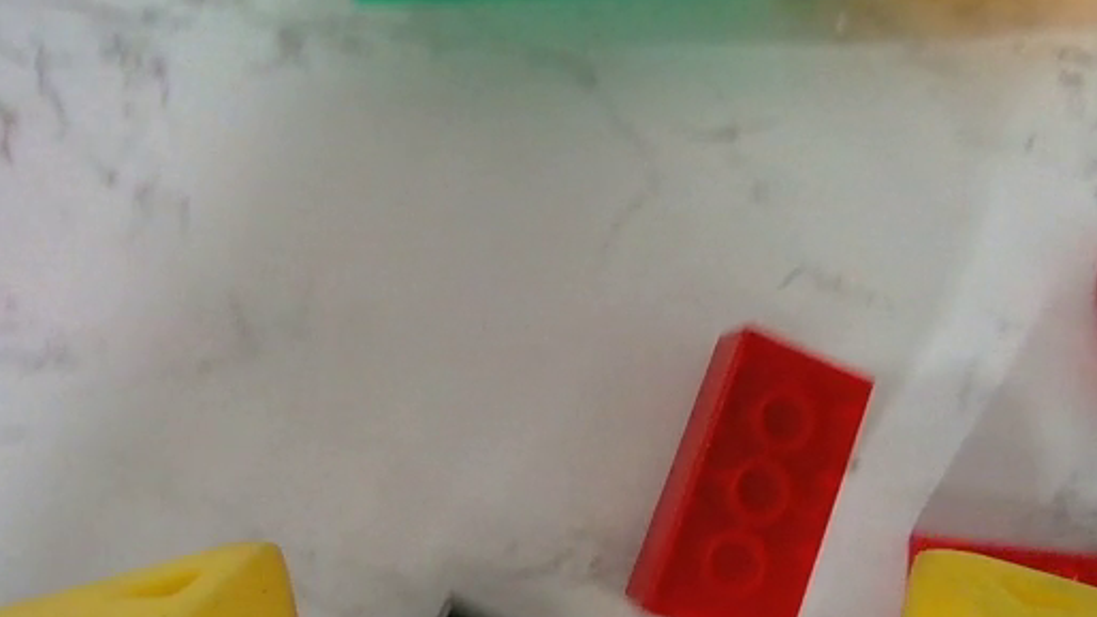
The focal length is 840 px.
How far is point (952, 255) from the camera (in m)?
0.216
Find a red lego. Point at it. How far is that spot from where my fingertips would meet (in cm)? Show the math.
Where the fingertips would meet: at (598, 590), depth ≈ 9.5 cm
Red lego: at (737, 526), depth ≈ 17.5 cm
Forward = object depth - fingertip depth = 17.5 - 9.5 = 8.0 cm
Right of the fingertips ≈ 3.0 cm
Down from the fingertips ≈ 1.2 cm
Straight-line distance = √(forward² + right² + down²) = √(8.0² + 3.0² + 1.2²) = 8.6 cm
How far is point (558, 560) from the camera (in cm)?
18.8
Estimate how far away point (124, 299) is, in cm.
18.0
